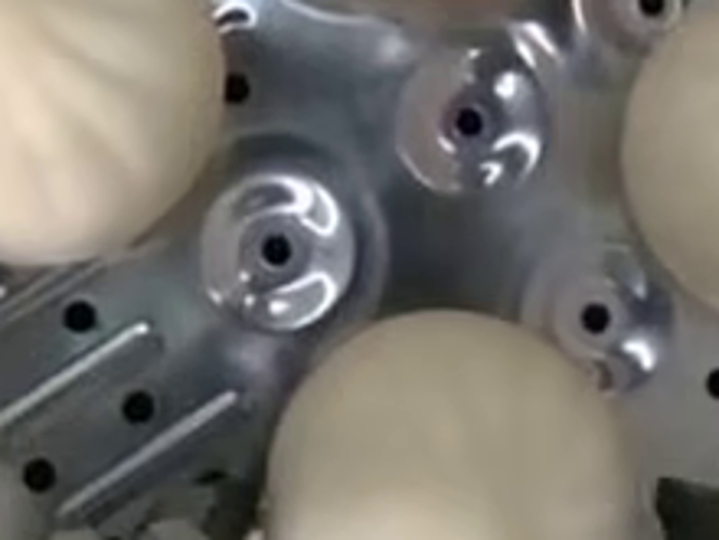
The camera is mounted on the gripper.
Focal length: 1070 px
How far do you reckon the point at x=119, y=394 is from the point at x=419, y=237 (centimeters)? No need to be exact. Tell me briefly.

Looks like 7 cm.

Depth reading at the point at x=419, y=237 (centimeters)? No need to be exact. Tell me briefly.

Depth: 24 cm.

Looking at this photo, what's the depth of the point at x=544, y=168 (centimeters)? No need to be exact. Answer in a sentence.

The depth is 24 cm.

